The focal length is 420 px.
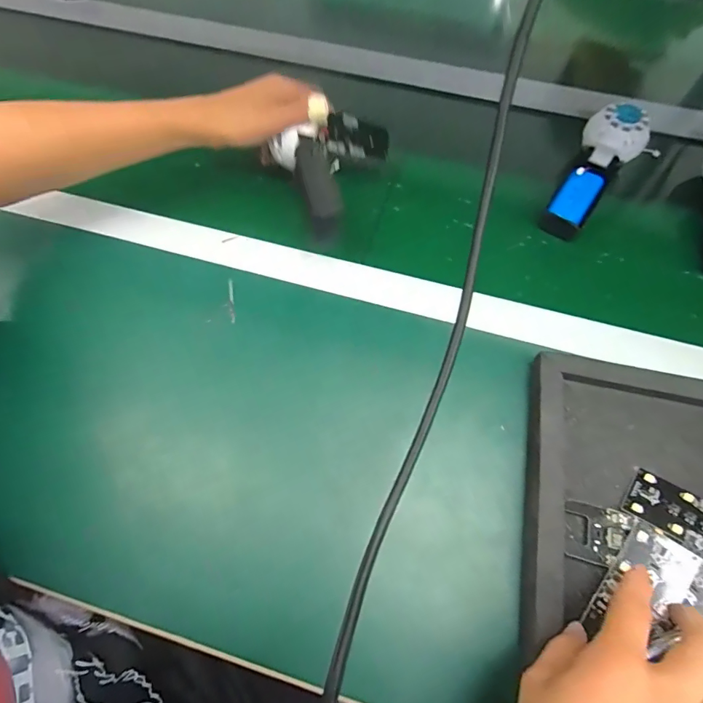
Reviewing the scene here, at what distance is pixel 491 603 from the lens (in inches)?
11.64

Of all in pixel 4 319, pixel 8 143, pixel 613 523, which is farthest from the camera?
pixel 4 319

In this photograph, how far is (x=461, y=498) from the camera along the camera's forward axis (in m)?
0.334

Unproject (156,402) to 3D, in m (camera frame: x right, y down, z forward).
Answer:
(-0.187, 0.048, 0.403)

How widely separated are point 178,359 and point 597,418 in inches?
14.76

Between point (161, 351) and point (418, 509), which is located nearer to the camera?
point (418, 509)

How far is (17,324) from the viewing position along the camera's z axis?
39.1 centimetres

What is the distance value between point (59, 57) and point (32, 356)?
1.817 ft

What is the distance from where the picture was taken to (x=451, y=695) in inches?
10.98

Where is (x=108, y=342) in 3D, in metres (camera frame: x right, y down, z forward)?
(-0.233, -0.009, 0.403)

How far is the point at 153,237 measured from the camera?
438 mm

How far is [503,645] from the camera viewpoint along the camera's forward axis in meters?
0.285

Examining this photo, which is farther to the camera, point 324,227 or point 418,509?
point 324,227

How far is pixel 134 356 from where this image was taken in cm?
40.6

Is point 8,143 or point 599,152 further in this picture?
point 599,152

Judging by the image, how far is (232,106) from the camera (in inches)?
15.92

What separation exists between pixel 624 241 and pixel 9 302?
611 mm

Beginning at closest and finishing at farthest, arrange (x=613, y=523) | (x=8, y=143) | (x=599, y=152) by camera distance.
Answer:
(x=613, y=523)
(x=8, y=143)
(x=599, y=152)

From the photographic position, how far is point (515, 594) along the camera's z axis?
0.978 ft

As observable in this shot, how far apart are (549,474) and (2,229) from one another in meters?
0.549

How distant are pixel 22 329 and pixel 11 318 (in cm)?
1.5

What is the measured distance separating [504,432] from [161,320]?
33.4cm

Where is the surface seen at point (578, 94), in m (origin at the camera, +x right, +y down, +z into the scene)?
(0.285, -0.321, 0.527)
